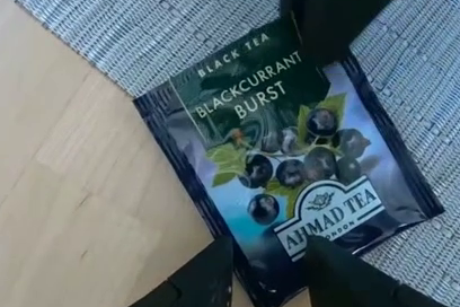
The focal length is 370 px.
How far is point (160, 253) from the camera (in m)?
0.108
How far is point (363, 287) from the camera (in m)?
0.072
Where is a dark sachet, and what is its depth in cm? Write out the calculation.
Location: (272, 128)
Opposite edges: (198, 209), (378, 102)
Span in pixels = sqrt((378 - 198)^2 + (209 - 102)^2) = 209 px
Physical span ≈ 6.3 cm
Distance = focal length * physical span / span in pixels = 370 * 6.3 / 209 = 11.2 cm
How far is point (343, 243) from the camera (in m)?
0.107
